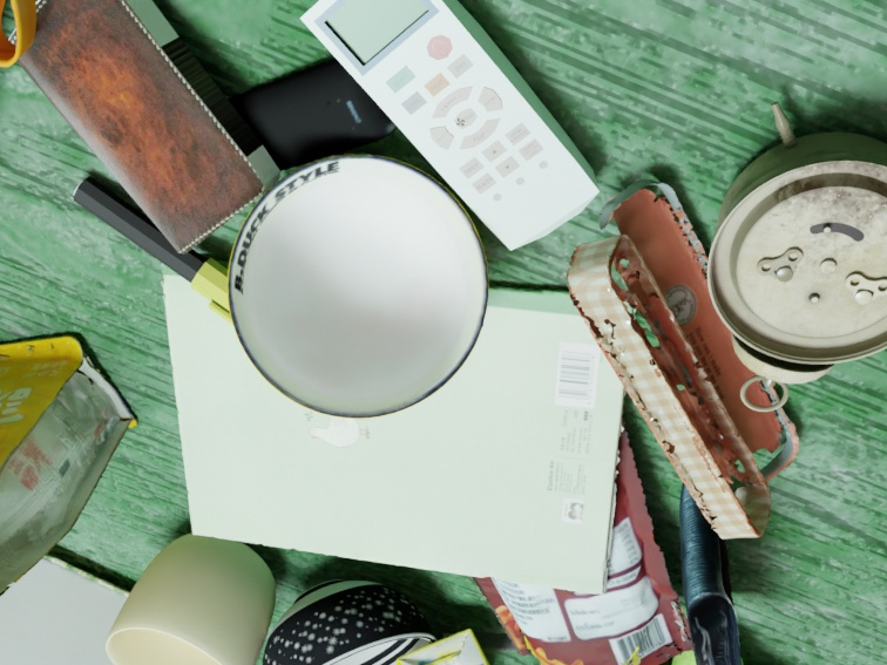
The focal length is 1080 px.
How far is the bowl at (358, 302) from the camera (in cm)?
50.8
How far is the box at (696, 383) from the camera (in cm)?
50.7
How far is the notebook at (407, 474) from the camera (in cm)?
59.3
